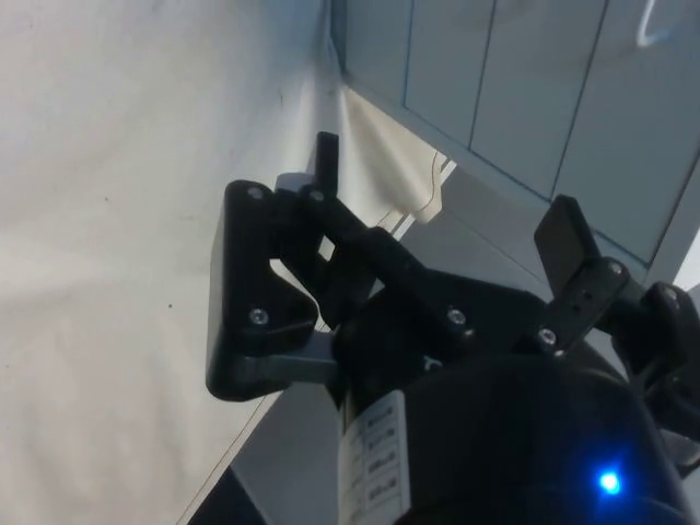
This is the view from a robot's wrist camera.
Prompt: does the camera sit more than 0.6 m from the drawer fronts located at column 525, row 98
Return a boolean.
Response: false

Prompt: Looking at this photo, what's the depth of the spot at column 97, row 56?
Response: 0.46 m

Prompt: which of the spot at column 551, row 165 and the spot at column 679, row 179 does the camera see from farther away
Response: the spot at column 551, row 165

Prompt: Please give distance of the spot at column 551, row 165 from the drawer fronts located at column 525, row 98.
Response: 0.04 m

